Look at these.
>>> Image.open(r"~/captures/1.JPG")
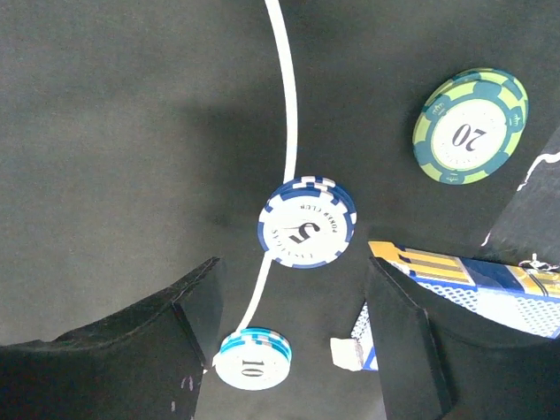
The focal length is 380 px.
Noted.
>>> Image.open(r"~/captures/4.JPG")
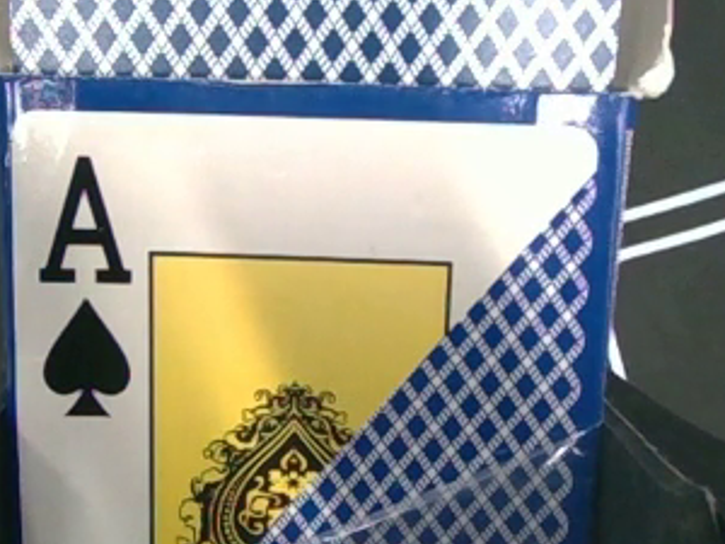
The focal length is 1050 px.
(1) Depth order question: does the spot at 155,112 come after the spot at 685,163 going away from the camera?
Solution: Nope.
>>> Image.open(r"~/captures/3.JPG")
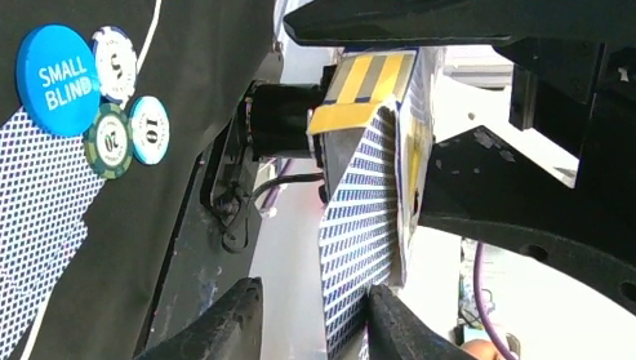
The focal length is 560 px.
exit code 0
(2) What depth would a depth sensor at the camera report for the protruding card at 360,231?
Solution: Around 131 mm.
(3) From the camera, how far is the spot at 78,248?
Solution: Around 277 mm.
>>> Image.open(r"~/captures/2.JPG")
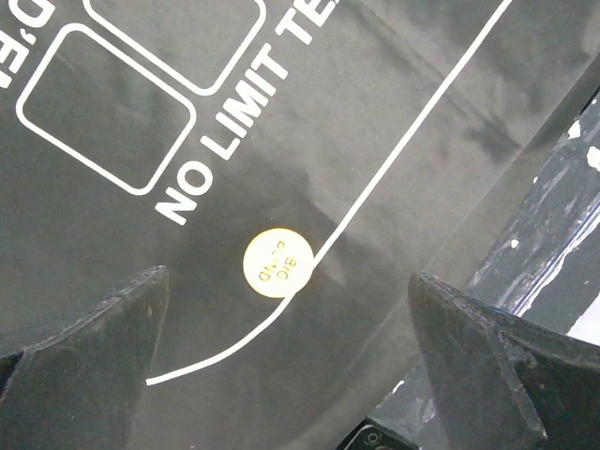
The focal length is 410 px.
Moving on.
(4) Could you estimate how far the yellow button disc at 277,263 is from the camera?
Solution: Around 294 mm.
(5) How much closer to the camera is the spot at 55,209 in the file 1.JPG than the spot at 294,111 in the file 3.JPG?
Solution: 284 mm.
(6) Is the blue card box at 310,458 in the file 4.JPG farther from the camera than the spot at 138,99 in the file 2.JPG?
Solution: Nope.
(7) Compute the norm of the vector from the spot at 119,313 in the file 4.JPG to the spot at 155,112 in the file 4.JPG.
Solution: Around 21 mm.
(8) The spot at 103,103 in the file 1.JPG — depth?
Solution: Around 144 mm.
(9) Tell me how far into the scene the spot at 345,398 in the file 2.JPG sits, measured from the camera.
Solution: Around 330 mm.
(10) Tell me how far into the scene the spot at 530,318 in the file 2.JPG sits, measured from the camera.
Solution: Around 339 mm.
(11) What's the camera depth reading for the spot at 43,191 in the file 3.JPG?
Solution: Around 253 mm.
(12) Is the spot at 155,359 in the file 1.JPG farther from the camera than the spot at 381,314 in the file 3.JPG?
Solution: Nope.
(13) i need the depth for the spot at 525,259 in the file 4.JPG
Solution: Around 108 mm.
